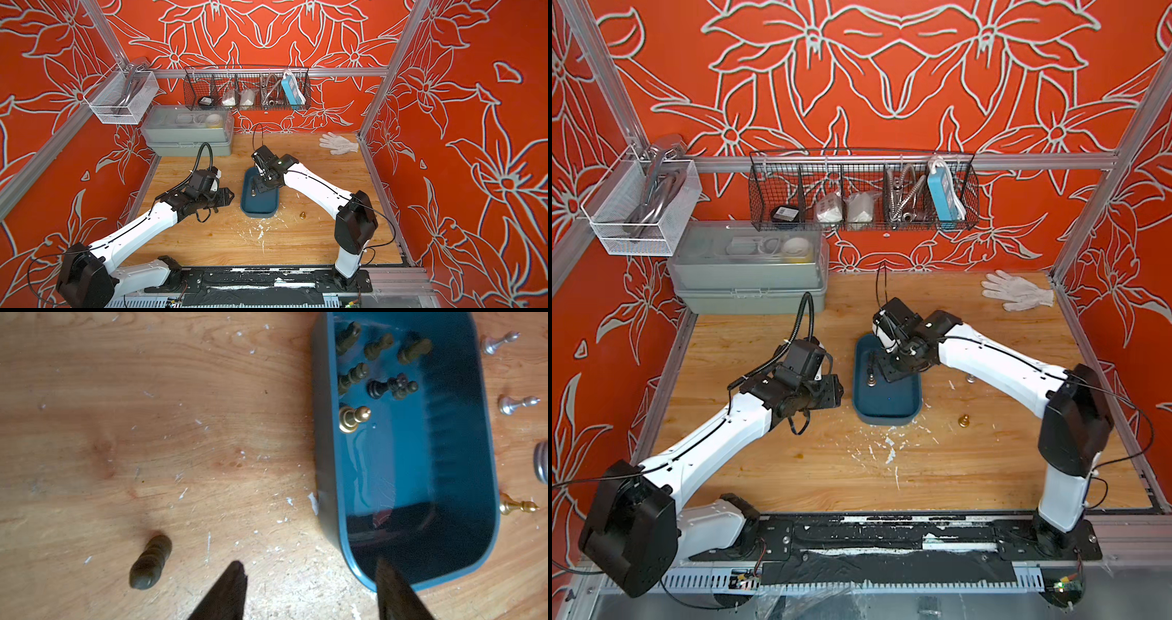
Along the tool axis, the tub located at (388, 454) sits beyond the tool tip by 6 in.
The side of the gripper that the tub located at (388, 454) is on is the right.
